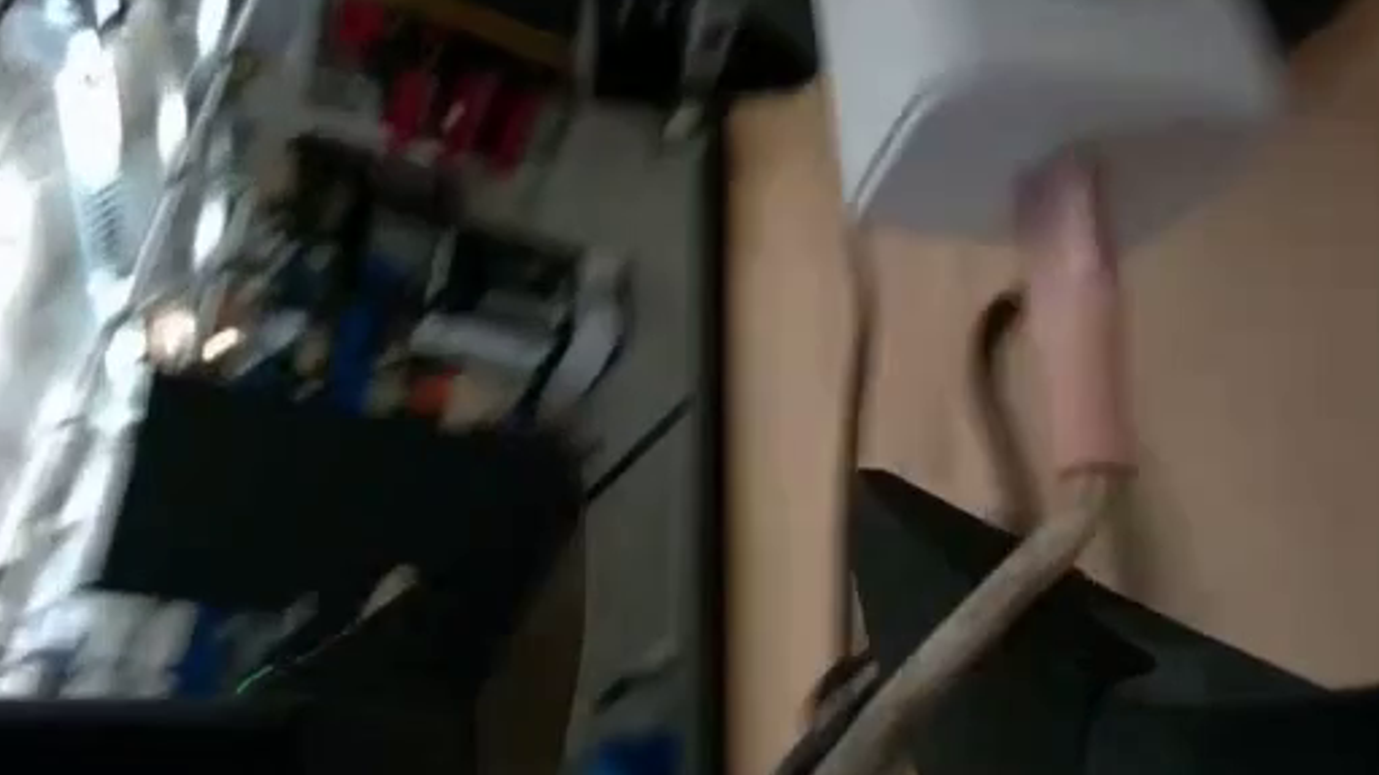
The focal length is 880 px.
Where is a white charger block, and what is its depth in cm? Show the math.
Position in the image: (1010, 60)
Edges: (822, 45), (1273, 54)
Size in the image = sqrt((1273 - 822)**2 + (54 - 45)**2) = 451 px
Physical size ~ 4.6 cm
Distance from the camera = focal length * physical size / size in the image = 880 * 4.6 / 451 = 9.0 cm
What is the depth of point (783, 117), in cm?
55.0
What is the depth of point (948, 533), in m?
0.08
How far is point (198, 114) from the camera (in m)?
4.28
